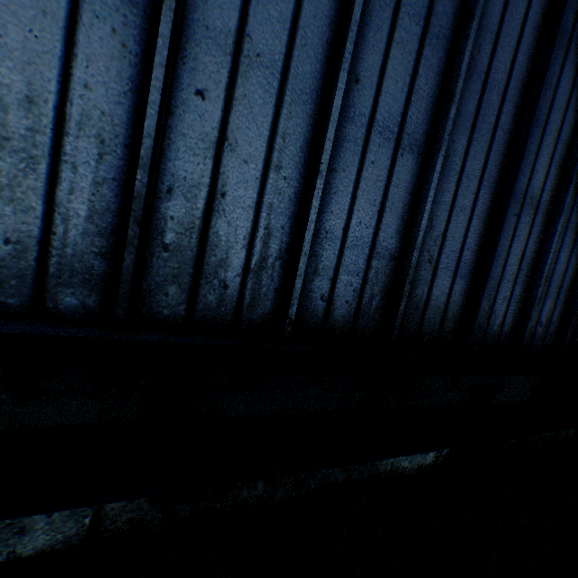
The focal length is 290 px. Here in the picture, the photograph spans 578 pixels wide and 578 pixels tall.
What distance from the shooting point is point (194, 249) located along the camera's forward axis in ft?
8.05

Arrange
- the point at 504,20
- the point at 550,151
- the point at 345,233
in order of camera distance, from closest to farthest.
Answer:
the point at 345,233 < the point at 504,20 < the point at 550,151

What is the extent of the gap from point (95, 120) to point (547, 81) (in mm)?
5562

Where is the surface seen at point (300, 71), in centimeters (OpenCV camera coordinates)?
(10, -192, 255)

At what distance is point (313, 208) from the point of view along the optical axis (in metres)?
2.72

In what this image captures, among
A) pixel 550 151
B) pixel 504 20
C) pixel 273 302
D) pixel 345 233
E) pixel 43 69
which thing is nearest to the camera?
pixel 43 69

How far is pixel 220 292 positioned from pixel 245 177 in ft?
3.39

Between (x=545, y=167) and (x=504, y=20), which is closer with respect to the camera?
(x=504, y=20)

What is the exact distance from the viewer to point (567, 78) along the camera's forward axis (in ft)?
13.6

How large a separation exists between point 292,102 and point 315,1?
0.85 m

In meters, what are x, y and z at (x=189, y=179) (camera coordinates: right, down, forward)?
(-0.81, -0.89, 2.34)

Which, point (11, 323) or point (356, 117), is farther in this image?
point (356, 117)

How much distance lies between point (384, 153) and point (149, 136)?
2.28 metres

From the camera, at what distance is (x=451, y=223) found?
370 cm

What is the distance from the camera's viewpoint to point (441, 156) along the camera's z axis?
3.26 meters

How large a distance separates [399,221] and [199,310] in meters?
2.42

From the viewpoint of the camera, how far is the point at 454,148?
3.49 meters

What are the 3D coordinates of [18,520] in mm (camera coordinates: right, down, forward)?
(-2089, 1789, 2232)

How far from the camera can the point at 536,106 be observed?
3799mm

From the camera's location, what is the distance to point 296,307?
2975 mm

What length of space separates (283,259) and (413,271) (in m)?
1.64

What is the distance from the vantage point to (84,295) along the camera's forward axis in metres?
2.18
